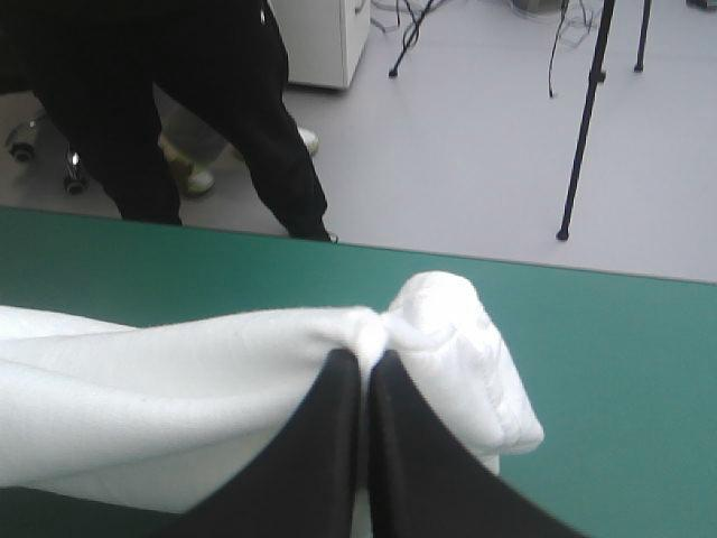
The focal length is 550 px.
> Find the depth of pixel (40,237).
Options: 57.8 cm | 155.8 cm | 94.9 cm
57.8 cm
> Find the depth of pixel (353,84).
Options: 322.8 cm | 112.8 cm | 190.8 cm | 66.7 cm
190.8 cm
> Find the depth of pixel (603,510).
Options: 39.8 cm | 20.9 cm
39.8 cm
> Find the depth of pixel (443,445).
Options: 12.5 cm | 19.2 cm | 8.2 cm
8.2 cm
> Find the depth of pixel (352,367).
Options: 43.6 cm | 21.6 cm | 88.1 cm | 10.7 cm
10.7 cm
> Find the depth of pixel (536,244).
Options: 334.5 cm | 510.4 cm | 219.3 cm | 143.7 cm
143.7 cm
